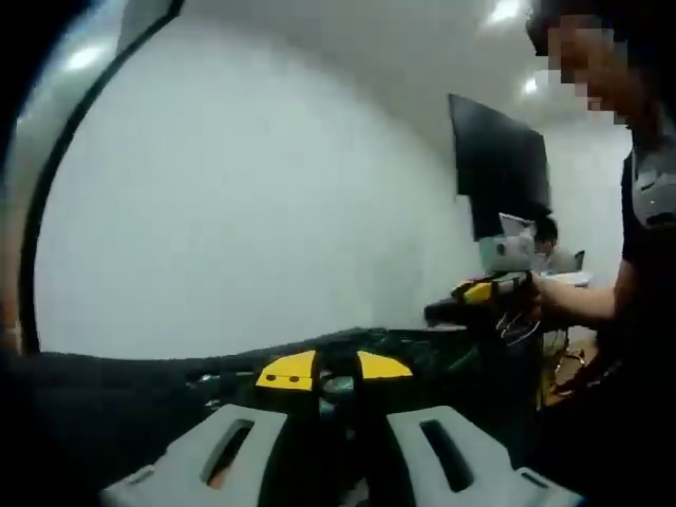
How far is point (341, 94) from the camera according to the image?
1.18 meters

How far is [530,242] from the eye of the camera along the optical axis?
306mm

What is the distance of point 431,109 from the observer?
165.8 centimetres

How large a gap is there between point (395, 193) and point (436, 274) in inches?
28.00

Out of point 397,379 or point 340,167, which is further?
point 340,167

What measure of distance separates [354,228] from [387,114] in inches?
45.64

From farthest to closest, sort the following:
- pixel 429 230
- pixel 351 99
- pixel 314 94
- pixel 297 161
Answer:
pixel 429 230, pixel 351 99, pixel 314 94, pixel 297 161

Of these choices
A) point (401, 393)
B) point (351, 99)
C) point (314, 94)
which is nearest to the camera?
point (401, 393)

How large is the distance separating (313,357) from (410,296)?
1.29m

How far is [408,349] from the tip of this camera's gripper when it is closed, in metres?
0.39

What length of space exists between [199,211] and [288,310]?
44.1 centimetres

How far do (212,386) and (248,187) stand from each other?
628 mm

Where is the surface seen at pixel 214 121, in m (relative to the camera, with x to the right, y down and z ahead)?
(-0.470, -0.482, 0.622)

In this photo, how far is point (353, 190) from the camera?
107.6cm

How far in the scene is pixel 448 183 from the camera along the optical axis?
87.24 inches

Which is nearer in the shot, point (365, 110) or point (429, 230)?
point (365, 110)

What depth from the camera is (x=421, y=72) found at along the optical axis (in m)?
1.32

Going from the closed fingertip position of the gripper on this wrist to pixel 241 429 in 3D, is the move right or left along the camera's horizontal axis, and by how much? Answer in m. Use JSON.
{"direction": "left", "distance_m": 0.028}

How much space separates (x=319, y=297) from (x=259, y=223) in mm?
354

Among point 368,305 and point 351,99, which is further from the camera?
point 351,99

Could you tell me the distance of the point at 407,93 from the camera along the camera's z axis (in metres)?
1.52

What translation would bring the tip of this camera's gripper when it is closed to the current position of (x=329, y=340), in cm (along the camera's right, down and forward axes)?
(-4.1, 23.5, 56.3)

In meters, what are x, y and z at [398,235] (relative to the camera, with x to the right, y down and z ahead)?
(0.333, -0.105, 1.291)

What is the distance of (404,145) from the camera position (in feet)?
5.20

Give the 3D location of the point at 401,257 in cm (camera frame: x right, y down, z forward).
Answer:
(35.0, 2.5, 128.4)

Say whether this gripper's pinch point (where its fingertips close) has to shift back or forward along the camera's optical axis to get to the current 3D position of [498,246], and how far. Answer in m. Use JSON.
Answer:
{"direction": "forward", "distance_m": 0.232}

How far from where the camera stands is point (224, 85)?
2.120 ft
